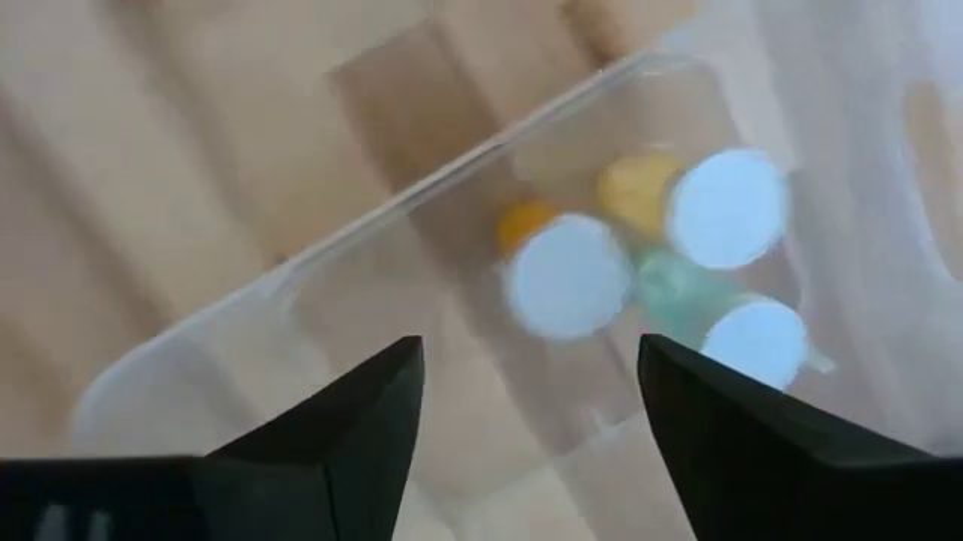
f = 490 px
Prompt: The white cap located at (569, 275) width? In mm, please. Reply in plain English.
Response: The real-world width of the white cap located at (569, 275) is close to 28 millimetres.

